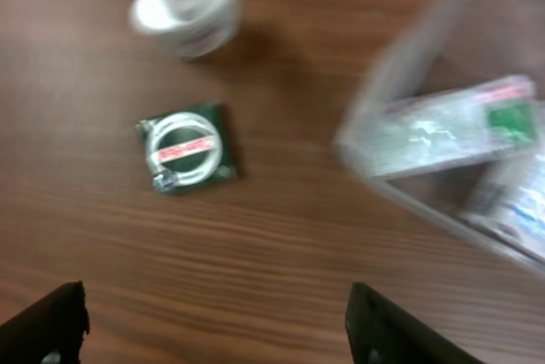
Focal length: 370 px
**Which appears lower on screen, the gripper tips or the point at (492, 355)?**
the point at (492, 355)

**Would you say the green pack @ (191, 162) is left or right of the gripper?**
left

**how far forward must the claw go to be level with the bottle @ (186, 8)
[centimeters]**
15.4 centimeters

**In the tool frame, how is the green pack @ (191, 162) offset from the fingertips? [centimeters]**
2.2 centimeters left; 5.2 centimeters down; 19.6 centimeters forward

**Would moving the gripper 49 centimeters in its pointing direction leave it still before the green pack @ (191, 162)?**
no

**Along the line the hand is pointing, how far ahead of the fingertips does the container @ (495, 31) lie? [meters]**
0.245 meters

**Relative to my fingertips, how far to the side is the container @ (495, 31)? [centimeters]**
22.1 centimeters right

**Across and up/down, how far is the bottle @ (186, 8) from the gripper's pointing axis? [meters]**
0.018 meters left; 0.062 meters up

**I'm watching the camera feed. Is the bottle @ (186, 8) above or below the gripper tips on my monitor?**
above

